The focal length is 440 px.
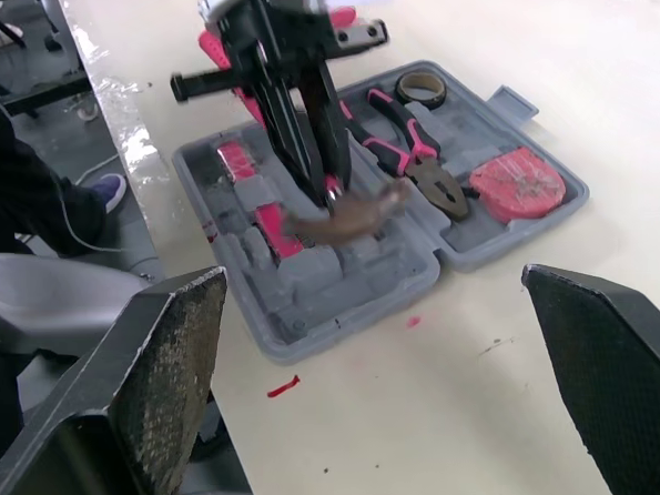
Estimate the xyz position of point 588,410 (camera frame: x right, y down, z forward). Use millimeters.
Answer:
(47, 30, 77)

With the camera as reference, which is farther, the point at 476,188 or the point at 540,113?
the point at 540,113

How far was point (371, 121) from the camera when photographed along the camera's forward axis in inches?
14.30

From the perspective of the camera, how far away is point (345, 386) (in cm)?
24.1

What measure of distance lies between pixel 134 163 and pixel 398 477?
1.006ft

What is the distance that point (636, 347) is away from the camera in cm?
6.4

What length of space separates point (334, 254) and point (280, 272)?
3.6 cm

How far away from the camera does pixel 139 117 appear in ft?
1.31

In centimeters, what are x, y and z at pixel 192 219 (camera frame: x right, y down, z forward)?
(-10.1, -2.1, 31.8)

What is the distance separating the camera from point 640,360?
0.06 metres

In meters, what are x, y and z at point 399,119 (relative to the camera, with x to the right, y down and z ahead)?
(0.057, -0.104, 0.353)

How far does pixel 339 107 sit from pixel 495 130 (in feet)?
0.57

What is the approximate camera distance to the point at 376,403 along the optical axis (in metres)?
0.23

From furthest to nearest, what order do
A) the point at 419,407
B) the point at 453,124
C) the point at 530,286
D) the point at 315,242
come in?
the point at 453,124, the point at 315,242, the point at 419,407, the point at 530,286

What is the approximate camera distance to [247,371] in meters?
0.25

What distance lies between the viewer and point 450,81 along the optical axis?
1.259 feet

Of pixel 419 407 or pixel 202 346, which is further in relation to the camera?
pixel 419 407

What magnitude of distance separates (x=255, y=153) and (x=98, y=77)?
232mm

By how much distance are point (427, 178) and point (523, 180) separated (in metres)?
0.07

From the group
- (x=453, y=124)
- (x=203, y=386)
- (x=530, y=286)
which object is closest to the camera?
(x=203, y=386)

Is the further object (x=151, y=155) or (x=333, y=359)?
(x=151, y=155)

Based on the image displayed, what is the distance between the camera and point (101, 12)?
52.8 centimetres

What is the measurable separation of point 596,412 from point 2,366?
0.42 m
